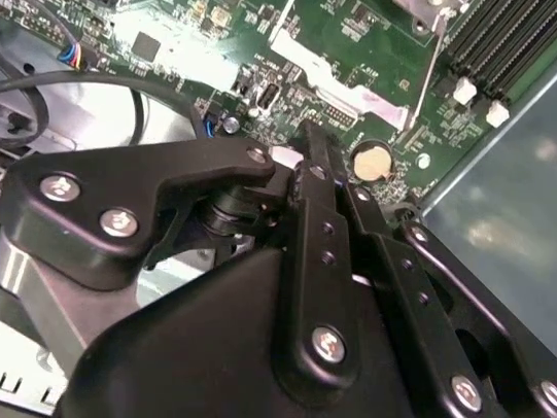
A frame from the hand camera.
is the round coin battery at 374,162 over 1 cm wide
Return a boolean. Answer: true
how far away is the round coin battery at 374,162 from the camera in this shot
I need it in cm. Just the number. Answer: 21.1
